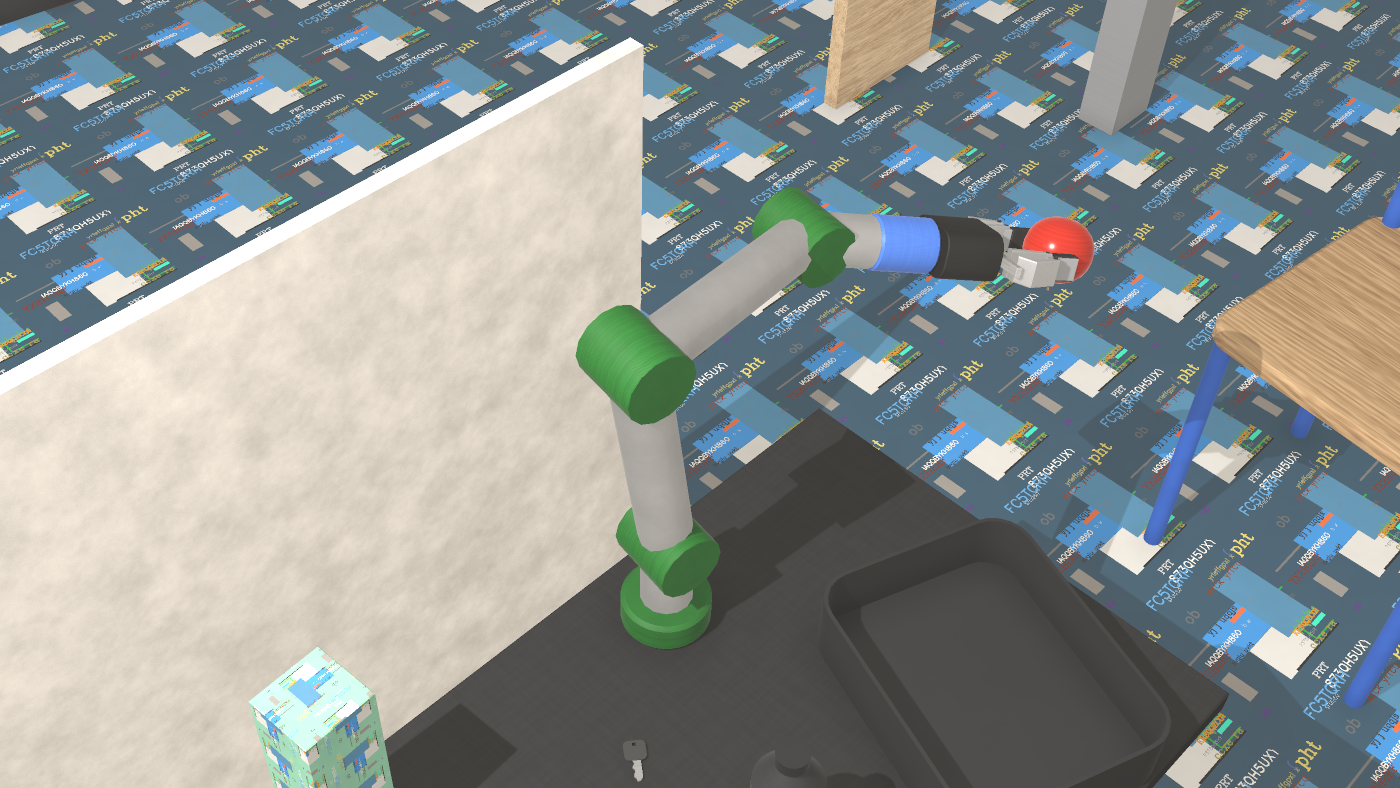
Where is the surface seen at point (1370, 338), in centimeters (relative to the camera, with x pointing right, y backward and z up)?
(92.3, -222.9, 7.6)

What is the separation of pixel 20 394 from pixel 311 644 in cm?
58.9

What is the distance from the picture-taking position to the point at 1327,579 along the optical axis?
251.9 centimetres

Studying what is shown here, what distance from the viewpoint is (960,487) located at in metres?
2.625

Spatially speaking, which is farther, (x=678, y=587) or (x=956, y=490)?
(x=956, y=490)

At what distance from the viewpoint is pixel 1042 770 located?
1.482 m

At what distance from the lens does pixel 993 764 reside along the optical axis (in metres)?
1.485

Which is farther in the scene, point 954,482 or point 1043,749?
point 954,482

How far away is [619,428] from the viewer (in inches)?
53.22

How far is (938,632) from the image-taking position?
1.586 m

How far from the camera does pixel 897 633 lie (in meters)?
1.583

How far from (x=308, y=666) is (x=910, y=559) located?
1.971ft

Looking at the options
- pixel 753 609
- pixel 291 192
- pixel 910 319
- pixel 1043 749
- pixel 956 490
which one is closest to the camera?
pixel 1043 749

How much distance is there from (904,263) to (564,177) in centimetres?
39.4

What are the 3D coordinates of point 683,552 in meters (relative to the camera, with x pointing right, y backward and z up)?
(-0.015, -1.468, -0.144)

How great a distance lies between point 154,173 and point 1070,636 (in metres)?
2.188

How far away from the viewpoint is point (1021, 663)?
5.130 ft
